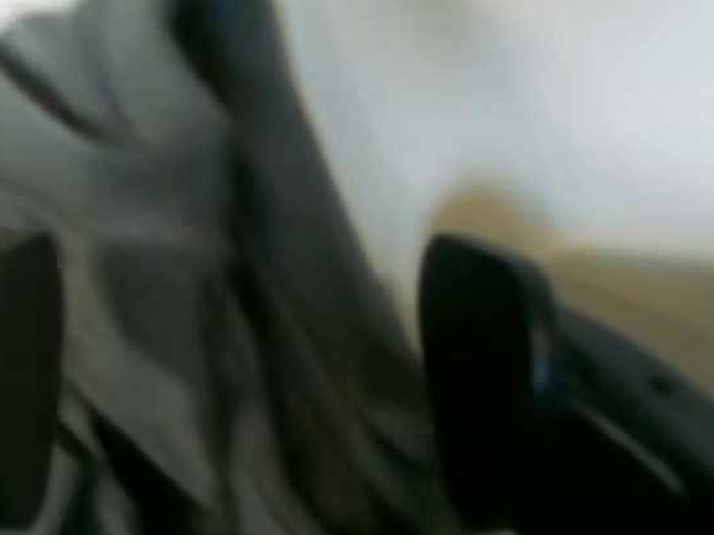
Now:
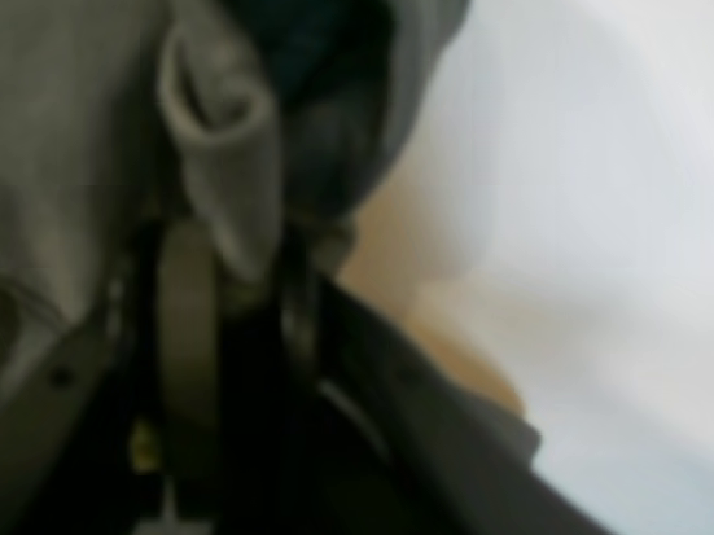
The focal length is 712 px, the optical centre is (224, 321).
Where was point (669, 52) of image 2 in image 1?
out of view
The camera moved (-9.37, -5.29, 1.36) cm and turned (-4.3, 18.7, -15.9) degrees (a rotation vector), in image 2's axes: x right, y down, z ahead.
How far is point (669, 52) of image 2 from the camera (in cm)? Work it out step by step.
Match in image 1: out of view, so can't triangulate
Depth ≈ 11.7 cm
